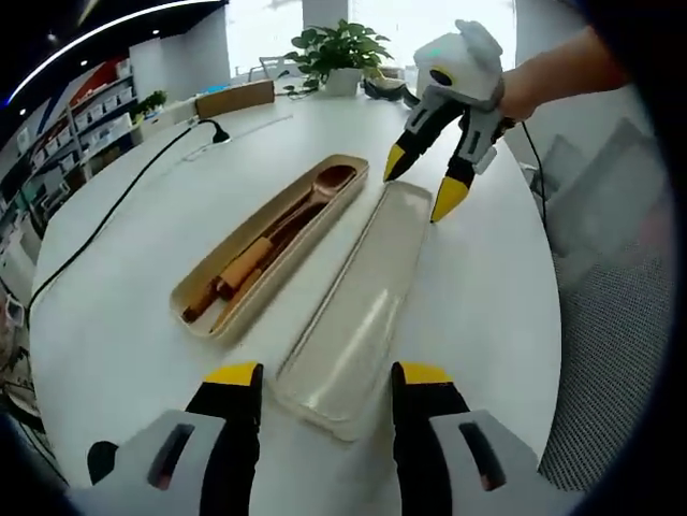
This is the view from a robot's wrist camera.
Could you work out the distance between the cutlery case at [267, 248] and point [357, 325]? 8.4 cm.
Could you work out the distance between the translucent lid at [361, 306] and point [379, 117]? 52.9 cm.
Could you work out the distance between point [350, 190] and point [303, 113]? 44.4 cm.
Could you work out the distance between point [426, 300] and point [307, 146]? 29.8 cm.
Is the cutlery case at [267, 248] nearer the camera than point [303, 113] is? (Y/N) Y.
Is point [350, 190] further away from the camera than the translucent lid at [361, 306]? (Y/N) Y.
